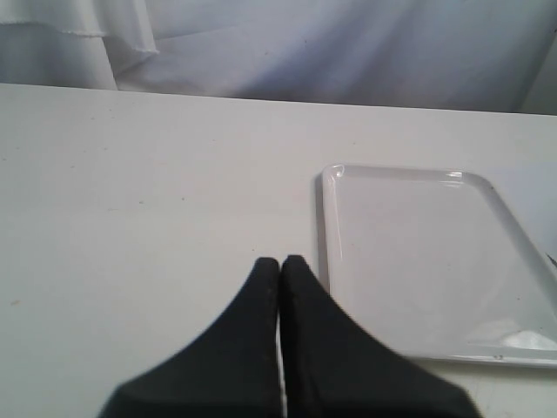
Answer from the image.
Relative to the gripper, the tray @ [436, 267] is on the right.
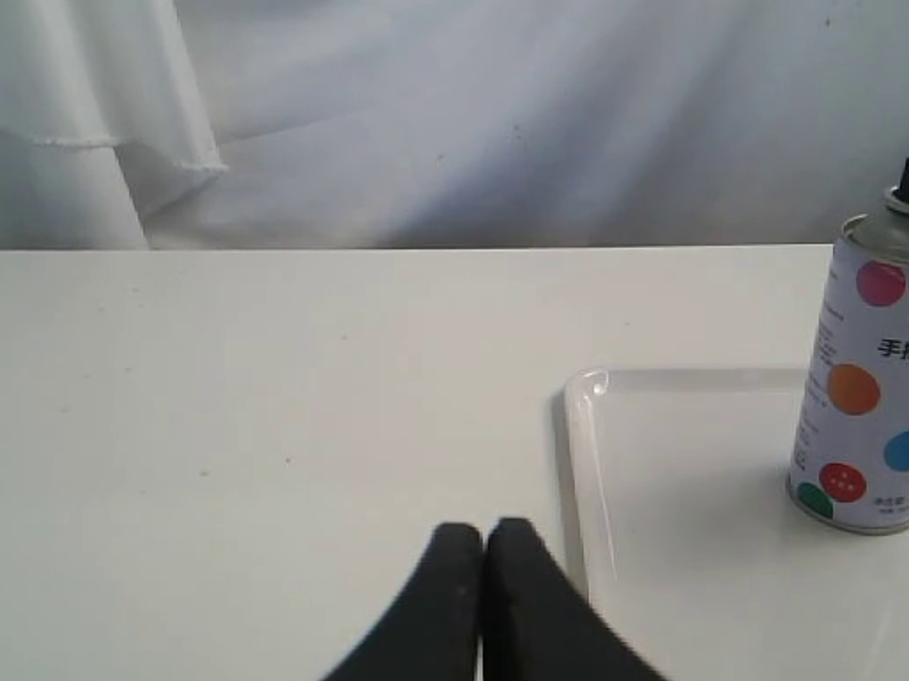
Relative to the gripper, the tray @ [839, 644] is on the right.
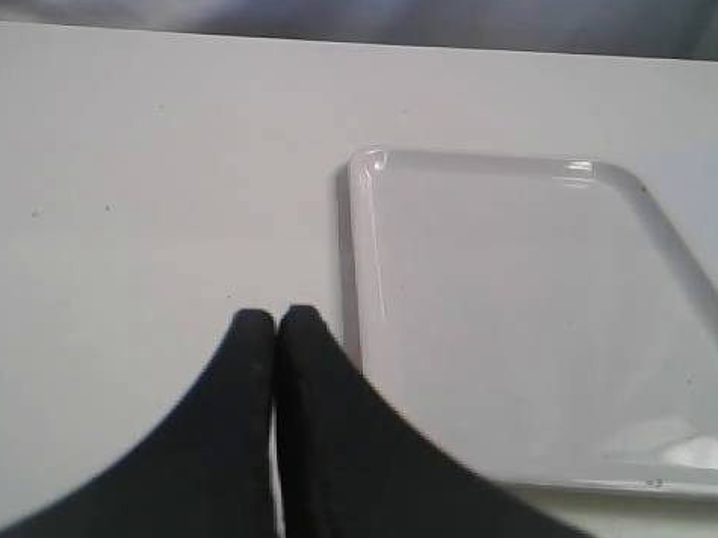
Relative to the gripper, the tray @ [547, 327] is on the right.
